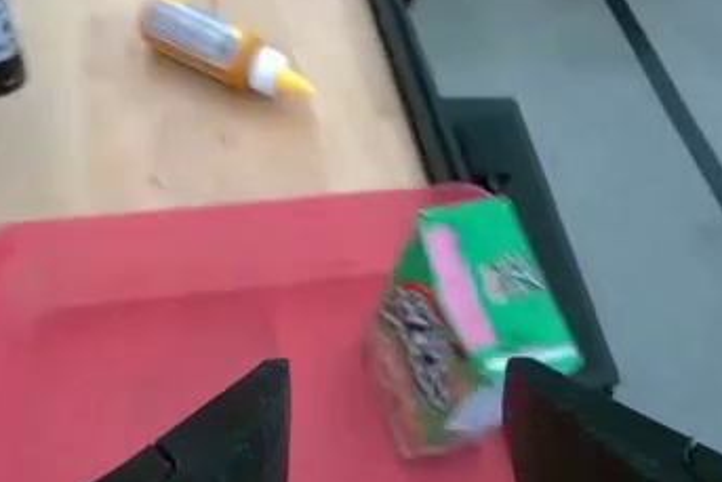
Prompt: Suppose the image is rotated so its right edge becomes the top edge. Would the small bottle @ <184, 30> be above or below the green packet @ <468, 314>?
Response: below

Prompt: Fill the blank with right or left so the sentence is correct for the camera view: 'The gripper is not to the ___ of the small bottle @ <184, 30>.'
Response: left

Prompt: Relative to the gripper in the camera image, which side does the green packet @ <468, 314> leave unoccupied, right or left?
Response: left

